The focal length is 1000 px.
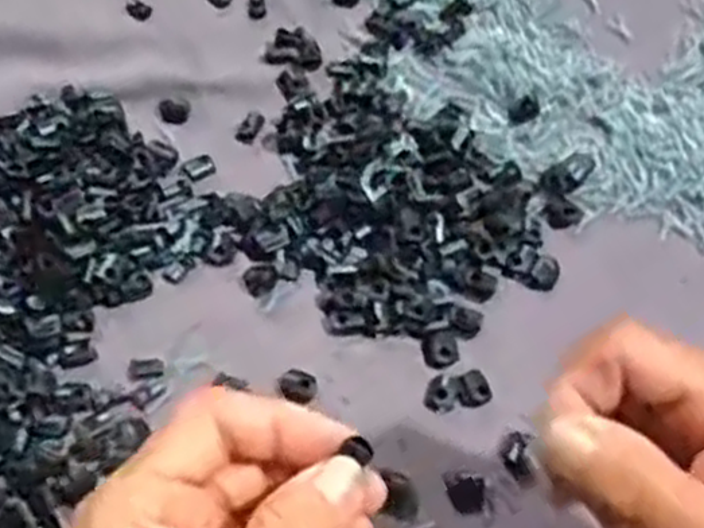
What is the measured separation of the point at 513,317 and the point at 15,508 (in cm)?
22.6

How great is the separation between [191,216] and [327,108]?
9.2 cm

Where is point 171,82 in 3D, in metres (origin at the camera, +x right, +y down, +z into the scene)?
(-0.091, -0.091, 0.505)

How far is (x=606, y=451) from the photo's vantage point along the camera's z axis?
278 mm

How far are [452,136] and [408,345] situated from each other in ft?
0.369

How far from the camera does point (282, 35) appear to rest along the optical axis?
52.1 cm

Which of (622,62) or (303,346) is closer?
(303,346)

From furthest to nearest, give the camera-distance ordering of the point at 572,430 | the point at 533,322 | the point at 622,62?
1. the point at 622,62
2. the point at 533,322
3. the point at 572,430

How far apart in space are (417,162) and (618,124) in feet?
0.344

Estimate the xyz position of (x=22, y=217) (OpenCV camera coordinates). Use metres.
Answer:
(-0.148, -0.021, 0.444)

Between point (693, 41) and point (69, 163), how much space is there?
0.327 meters

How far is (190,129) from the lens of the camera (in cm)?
49.5

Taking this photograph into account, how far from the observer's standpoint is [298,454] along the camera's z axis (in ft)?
0.895

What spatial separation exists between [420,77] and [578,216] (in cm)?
10.8

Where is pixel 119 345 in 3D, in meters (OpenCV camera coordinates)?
(-0.103, 0.036, 0.440)

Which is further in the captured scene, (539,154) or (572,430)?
(539,154)

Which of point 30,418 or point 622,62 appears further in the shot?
point 622,62

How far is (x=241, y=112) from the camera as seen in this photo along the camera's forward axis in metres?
0.499

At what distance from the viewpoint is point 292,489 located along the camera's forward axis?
0.843 feet

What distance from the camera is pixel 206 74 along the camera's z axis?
0.516m

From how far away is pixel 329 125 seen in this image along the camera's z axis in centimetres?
49.4

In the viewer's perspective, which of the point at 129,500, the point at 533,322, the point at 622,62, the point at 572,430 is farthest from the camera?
the point at 622,62

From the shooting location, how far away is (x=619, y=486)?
0.273 metres
